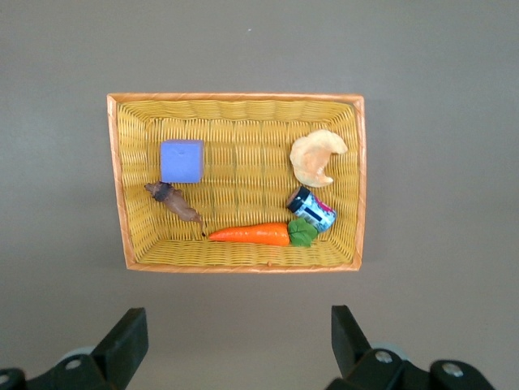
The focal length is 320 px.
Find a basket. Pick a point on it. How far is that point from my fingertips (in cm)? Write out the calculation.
Where the fingertips would meet: at (240, 310), depth: about 16.4 cm
Basket: at (247, 130), depth: about 53.5 cm
Ahead = object depth - fingertip depth = 53.5 - 16.4 = 37.1 cm
Right of the fingertips: about -1.2 cm
Down from the fingertips: about -17.2 cm
Distance = sqrt(ahead^2 + right^2 + down^2) = sqrt(37.1^2 + (-1.2)^2 + (-17.2)^2) = 40.9 cm
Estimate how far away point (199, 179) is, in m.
0.50
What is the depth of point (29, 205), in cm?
55.4
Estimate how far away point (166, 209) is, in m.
0.55
